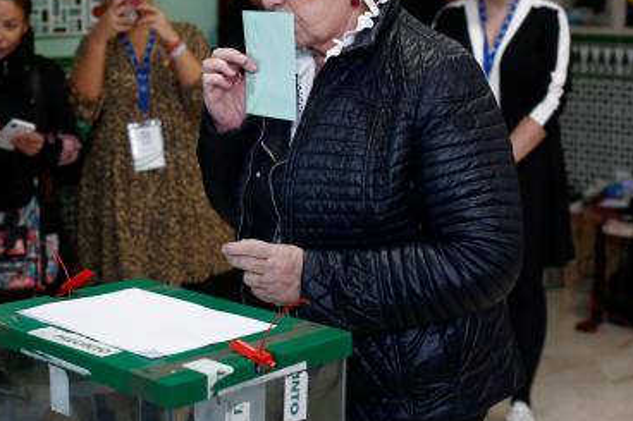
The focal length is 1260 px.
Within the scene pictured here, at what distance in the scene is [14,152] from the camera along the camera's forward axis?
3.99 metres

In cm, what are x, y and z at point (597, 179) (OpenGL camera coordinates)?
(149, 17, -677)

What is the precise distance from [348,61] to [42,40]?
3.02m

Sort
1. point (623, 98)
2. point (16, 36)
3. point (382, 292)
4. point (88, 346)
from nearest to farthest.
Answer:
1. point (88, 346)
2. point (382, 292)
3. point (16, 36)
4. point (623, 98)

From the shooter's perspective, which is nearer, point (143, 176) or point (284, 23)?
point (284, 23)

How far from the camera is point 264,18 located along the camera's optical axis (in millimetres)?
1900

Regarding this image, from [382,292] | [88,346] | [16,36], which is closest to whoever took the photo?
[88,346]

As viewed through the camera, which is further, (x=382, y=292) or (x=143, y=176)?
(x=143, y=176)

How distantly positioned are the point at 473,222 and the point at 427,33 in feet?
1.08

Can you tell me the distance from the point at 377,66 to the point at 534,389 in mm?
3282

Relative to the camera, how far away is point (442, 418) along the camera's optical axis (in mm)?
2013

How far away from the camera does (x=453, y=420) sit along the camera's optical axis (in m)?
2.02

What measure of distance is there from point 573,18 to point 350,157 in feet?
16.6

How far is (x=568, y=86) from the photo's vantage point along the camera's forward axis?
172 inches

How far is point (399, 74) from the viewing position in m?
1.96

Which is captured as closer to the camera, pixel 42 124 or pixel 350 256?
pixel 350 256

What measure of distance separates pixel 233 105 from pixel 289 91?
7.1 inches

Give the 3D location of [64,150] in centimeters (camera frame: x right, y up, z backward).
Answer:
(-82, 19, -406)

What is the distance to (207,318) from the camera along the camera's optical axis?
1.79 metres

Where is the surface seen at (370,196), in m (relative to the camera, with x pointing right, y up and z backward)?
(0.08, 0.02, -1.95)

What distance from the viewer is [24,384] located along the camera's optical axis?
1.72 metres

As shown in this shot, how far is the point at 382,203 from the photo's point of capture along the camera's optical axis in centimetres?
195

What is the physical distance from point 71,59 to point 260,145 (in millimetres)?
2962
